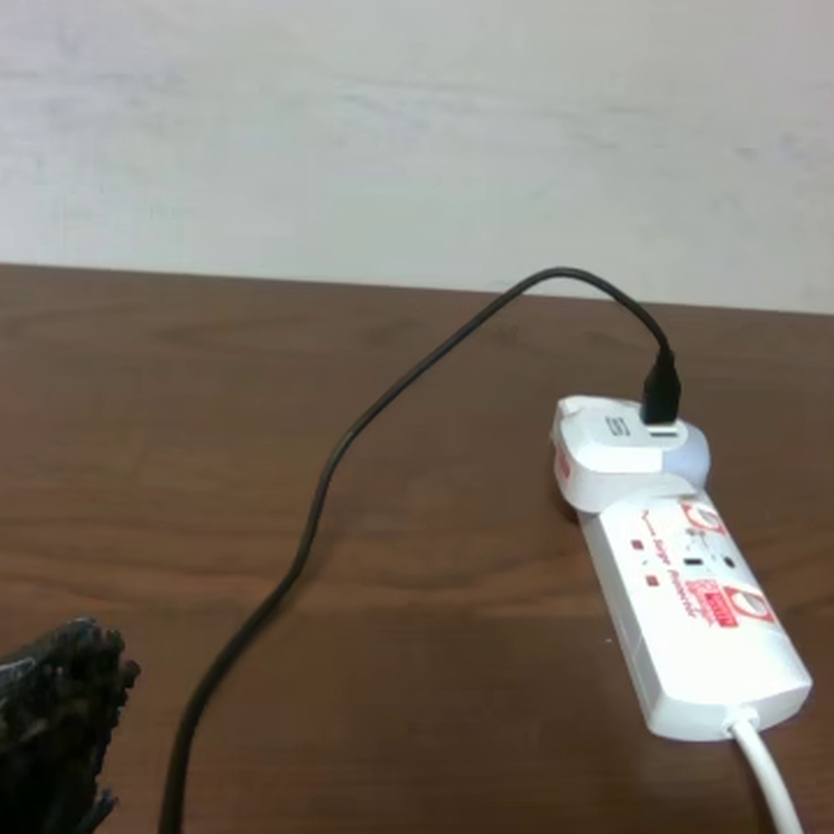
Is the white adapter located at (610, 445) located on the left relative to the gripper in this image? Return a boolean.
false

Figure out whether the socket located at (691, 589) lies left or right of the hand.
right

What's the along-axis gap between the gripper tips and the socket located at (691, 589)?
around 179 mm

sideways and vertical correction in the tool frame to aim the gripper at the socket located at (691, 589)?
right by 87 mm / down by 122 mm

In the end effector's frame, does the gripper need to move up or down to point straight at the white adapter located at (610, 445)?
down

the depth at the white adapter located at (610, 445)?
around 343 mm

